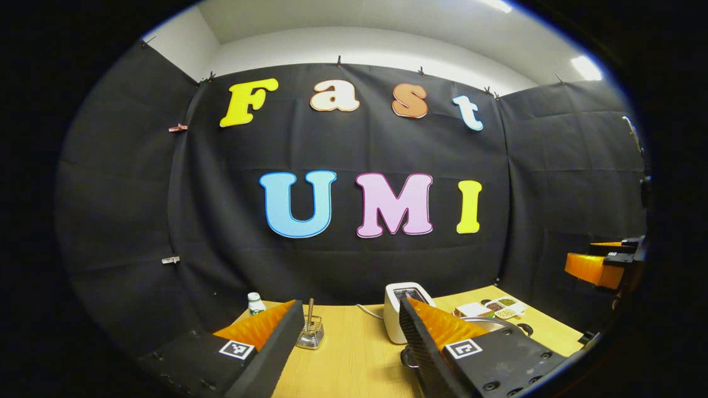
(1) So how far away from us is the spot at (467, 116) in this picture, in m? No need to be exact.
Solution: 0.91
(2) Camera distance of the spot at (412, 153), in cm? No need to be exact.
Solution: 89
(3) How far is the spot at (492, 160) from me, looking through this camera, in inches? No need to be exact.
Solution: 36
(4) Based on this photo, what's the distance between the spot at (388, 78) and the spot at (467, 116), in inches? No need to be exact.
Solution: 19
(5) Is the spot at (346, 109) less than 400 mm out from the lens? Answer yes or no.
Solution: no
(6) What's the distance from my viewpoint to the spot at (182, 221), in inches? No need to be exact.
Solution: 29
